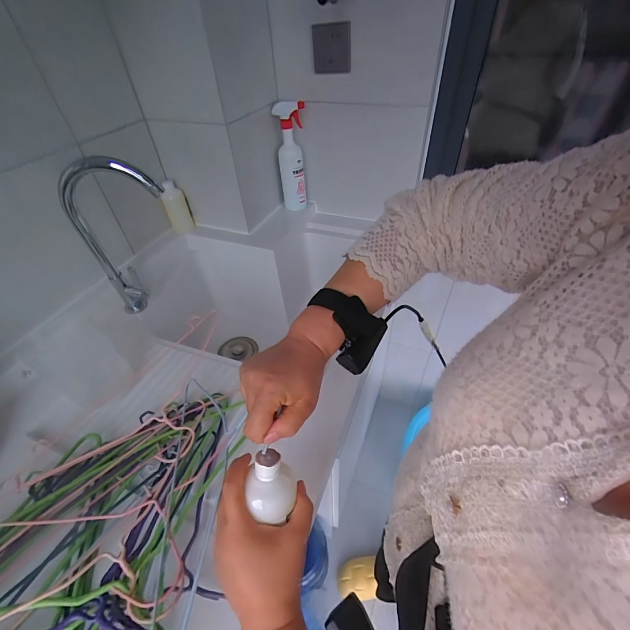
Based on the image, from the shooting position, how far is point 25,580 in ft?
1.149

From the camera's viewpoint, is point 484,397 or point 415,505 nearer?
point 484,397

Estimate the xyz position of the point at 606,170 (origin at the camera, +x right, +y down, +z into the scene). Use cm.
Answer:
(18.8, -9.4, 20.6)

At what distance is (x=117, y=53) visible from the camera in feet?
2.140

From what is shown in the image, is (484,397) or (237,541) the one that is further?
(237,541)

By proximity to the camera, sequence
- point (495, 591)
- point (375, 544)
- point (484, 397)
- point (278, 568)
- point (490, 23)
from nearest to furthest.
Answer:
point (495, 591), point (484, 397), point (278, 568), point (490, 23), point (375, 544)

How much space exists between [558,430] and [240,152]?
2.646 ft

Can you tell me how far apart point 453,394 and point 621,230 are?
141 millimetres

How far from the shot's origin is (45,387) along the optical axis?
1.761ft

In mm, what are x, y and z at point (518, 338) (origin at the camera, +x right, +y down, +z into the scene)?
(130, 15, 203)

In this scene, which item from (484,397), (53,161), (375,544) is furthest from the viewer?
(375,544)

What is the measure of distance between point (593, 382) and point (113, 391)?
65.3cm

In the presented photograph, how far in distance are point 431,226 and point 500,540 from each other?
269 mm

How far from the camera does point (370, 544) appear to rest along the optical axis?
120.1cm

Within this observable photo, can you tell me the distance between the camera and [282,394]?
28.1 cm

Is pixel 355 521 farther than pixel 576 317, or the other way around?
pixel 355 521

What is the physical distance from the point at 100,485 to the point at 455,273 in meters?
0.535

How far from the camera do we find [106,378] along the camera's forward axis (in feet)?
1.861

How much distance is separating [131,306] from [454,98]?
103.1 centimetres

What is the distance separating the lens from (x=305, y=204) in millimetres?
972

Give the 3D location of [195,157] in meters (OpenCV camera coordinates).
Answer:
(-0.289, -0.381, 0.771)

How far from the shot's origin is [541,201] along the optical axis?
245 millimetres

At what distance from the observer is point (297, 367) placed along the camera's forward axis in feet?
0.974
